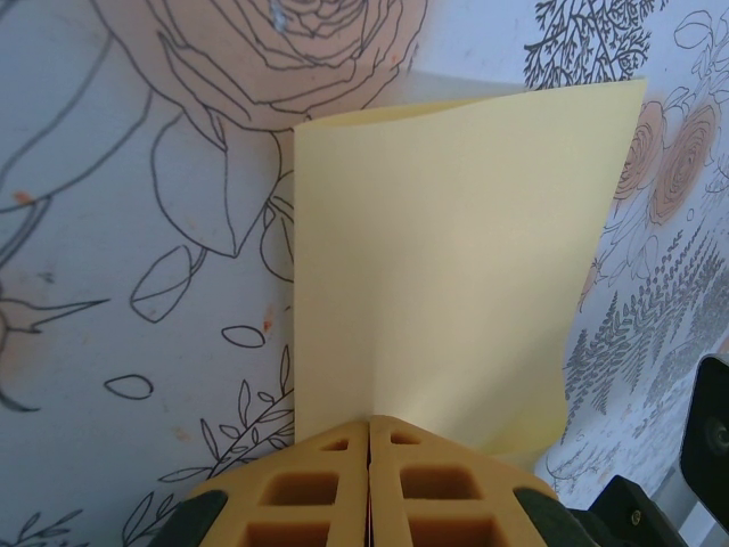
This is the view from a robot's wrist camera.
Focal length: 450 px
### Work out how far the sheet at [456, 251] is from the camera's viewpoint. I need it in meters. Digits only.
0.085

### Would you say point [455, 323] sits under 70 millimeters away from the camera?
nope

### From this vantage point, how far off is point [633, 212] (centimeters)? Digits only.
13.5

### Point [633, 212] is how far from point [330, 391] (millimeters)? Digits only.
111

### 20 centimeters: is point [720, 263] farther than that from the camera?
yep

